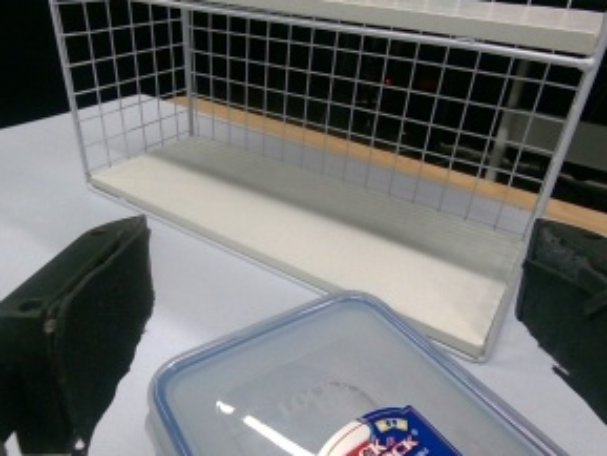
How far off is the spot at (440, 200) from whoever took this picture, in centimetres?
46.2 centimetres or so.

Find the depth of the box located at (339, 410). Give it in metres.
The box located at (339, 410) sits about 0.177 metres away.

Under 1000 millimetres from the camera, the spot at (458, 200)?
yes

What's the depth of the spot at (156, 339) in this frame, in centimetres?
Maybe 29.4 centimetres.

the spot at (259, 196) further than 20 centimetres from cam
yes

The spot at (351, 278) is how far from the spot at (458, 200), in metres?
About 0.195 metres, straight-line.

